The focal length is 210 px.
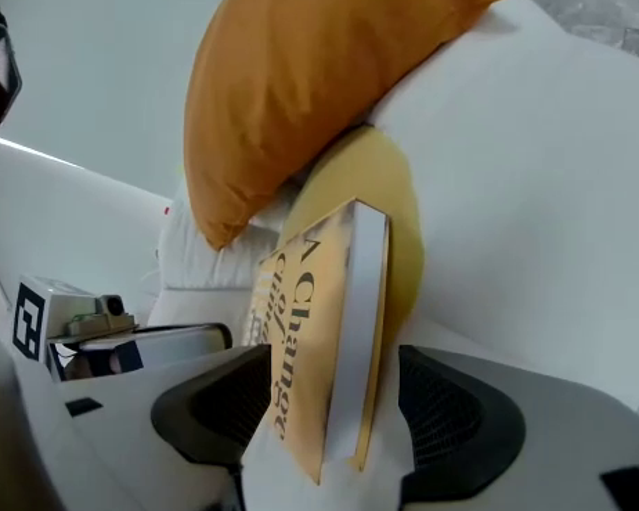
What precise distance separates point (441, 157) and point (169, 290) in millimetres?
590

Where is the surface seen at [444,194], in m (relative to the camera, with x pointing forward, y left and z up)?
(0.111, -0.077, 0.037)

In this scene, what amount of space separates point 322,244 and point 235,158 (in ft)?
0.54

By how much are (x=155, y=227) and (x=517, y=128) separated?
53.34 inches

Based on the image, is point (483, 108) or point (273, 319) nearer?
point (483, 108)

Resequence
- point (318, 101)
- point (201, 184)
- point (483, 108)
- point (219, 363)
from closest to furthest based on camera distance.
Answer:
1. point (219, 363)
2. point (483, 108)
3. point (318, 101)
4. point (201, 184)

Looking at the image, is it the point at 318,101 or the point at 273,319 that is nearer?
the point at 318,101

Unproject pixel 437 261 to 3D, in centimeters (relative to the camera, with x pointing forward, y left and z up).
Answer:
(11.0, -6.9, -0.4)

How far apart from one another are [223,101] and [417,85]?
190 mm

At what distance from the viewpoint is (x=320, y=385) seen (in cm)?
10.8

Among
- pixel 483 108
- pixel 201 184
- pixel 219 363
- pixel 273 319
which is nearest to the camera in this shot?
pixel 219 363

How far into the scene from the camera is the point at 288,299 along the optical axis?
0.17 m

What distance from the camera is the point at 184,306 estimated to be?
0.41 m

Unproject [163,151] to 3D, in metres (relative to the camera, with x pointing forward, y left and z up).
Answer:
(0.734, 0.686, 0.436)

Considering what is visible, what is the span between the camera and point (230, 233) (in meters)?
0.38

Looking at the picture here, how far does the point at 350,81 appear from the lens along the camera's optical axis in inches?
5.46

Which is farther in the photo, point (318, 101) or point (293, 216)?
point (293, 216)

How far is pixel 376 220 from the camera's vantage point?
12.6cm

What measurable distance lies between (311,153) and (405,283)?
193 mm

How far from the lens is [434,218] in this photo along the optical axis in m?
0.12

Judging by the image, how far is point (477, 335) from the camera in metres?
0.08

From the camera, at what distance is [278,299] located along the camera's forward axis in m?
0.20

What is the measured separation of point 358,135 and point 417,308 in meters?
0.19
